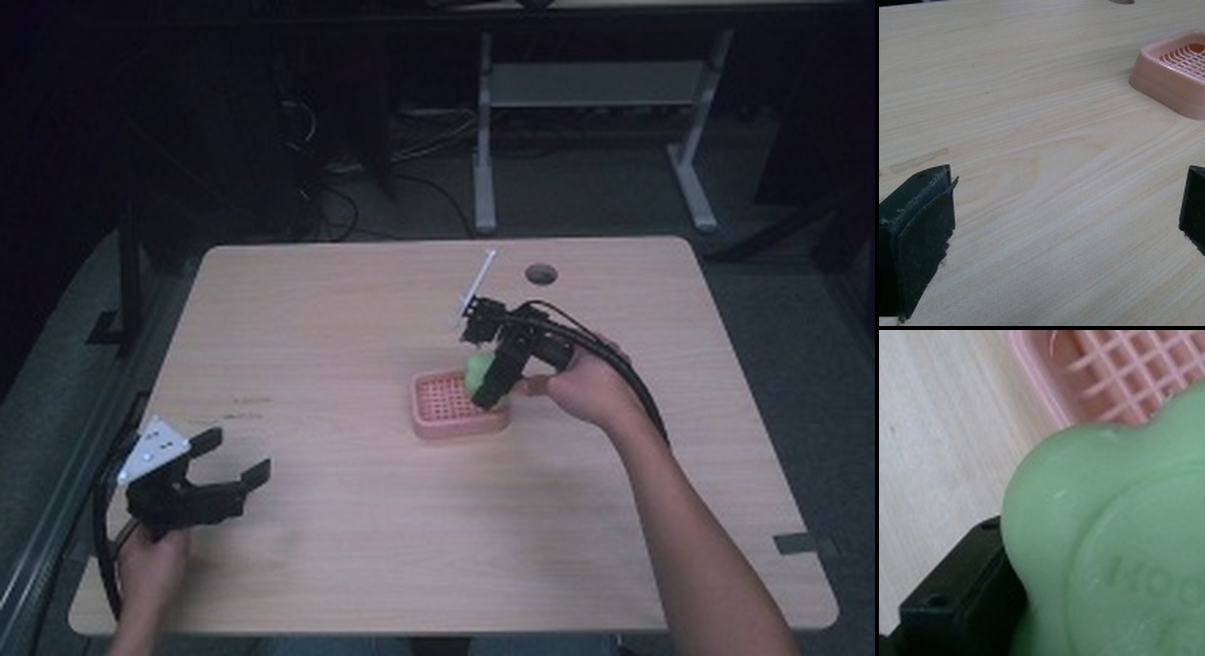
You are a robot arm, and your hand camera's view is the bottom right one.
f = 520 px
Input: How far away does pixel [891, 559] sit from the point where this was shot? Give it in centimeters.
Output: Along the camera's viewing axis, pixel [891, 559] is 20.3 cm out.
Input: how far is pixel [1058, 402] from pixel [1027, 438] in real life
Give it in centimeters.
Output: distance from pixel [1027, 438] to pixel [1058, 402] is roughly 3.8 cm
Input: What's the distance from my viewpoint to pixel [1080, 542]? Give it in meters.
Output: Pixel [1080, 542] is at a depth of 0.071 m.
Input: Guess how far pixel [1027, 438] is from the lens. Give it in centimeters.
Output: Pixel [1027, 438] has a depth from the camera of 19.4 cm.
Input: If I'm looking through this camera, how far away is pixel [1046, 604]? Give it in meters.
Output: The range from the camera to pixel [1046, 604] is 0.075 m.
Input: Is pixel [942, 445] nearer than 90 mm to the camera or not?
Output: nope
